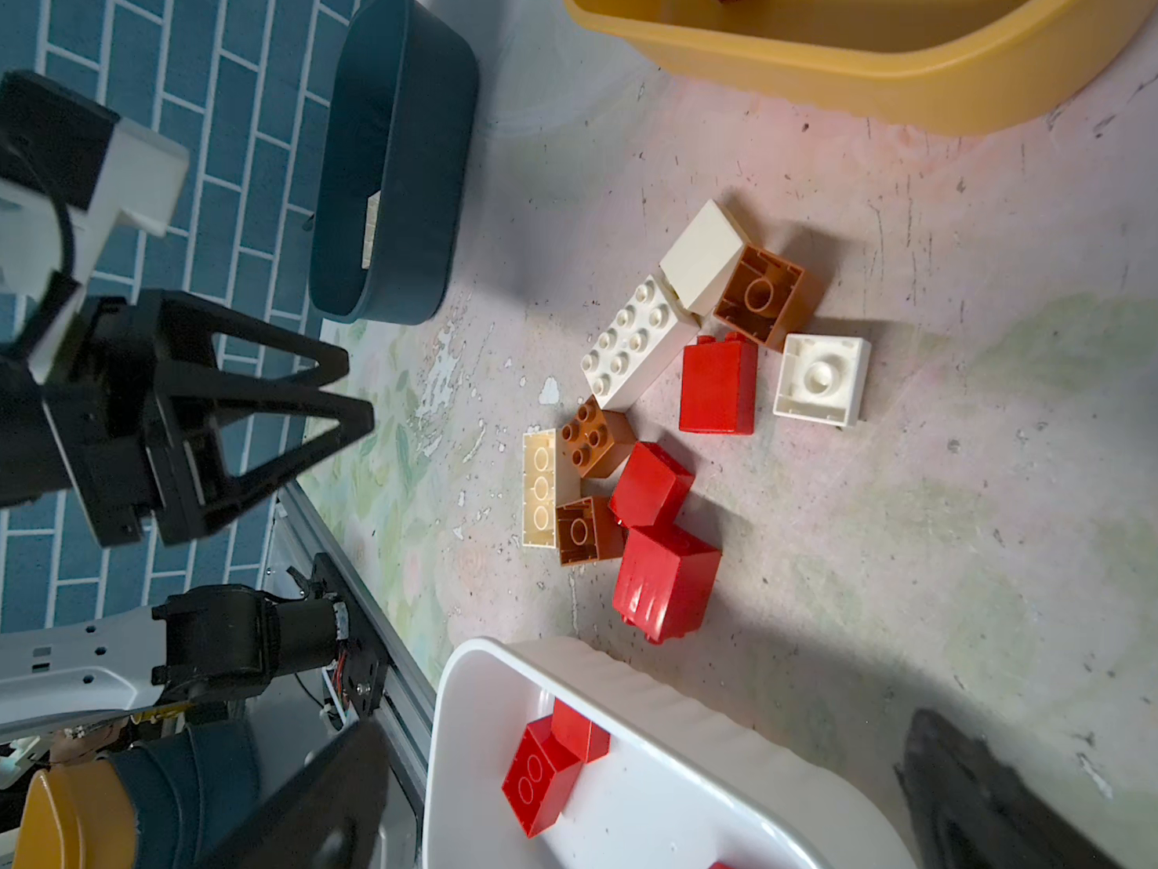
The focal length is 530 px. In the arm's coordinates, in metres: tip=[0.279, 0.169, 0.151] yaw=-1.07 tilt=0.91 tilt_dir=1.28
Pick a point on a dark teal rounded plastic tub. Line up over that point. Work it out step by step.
Dark teal rounded plastic tub: at (406, 70)
Going straight down, the gripper lands at: (886, 621)
Offset right in the picture ~ -0.283 m
Offset up in the picture ~ 0.327 m
Picture right, in the arm's axes = (cos(yaw), sin(yaw)) = (cos(-1.07), sin(-1.07)) = (0.480, -0.877)
Picture up, in the arm's axes = (-sin(yaw), cos(yaw)) = (0.877, 0.480)
Move = offset right * picture right + offset up * picture up = -0.283 * (0.480, -0.877) + 0.327 * (0.877, 0.480) = (0.151, 0.405) m
Target = tip + move = (0.279, 0.169) + (0.151, 0.405) = (0.430, 0.574) m
Length of the move = sqrt(0.151**2 + 0.405**2) = 0.432 m
Lined up already (within 0.02 m)? 0.432 >= 0.02, so no
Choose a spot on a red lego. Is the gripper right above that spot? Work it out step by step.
Red lego: at (720, 367)
Going straight down, the gripper lands at: (886, 621)
Offset right in the picture ~ -0.059 m
Offset up in the picture ~ 0.098 m
Picture right, in the arm's axes = (cos(yaw), sin(yaw)) = (cos(-1.07), sin(-1.07)) = (0.480, -0.877)
Picture up, in the arm's axes = (-sin(yaw), cos(yaw)) = (0.877, 0.480)
Move = offset right * picture right + offset up * picture up = -0.059 * (0.480, -0.877) + 0.098 * (0.877, 0.480) = (0.058, 0.099) m
Target = tip + move = (0.279, 0.169) + (0.058, 0.099) = (0.337, 0.268) m
Length of the move = sqrt(0.058**2 + 0.099**2) = 0.115 m
Lined up (within 0.02 m)? 0.115 >= 0.02, so no
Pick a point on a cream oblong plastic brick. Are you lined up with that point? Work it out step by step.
Cream oblong plastic brick: at (651, 328)
Going straight down, the gripper lands at: (886, 621)
Offset right in the picture ~ -0.098 m
Offset up in the picture ~ 0.122 m
Picture right, in the arm's axes = (cos(yaw), sin(yaw)) = (cos(-1.07), sin(-1.07)) = (0.480, -0.877)
Picture up, in the arm's axes = (-sin(yaw), cos(yaw)) = (0.877, 0.480)
Move = offset right * picture right + offset up * picture up = -0.098 * (0.480, -0.877) + 0.122 * (0.877, 0.480) = (0.060, 0.145) m
Target = tip + move = (0.279, 0.169) + (0.060, 0.145) = (0.339, 0.314) m
Length of the move = sqrt(0.060**2 + 0.145**2) = 0.157 m
Lined up (within 0.02 m)? 0.157 >= 0.02, so no
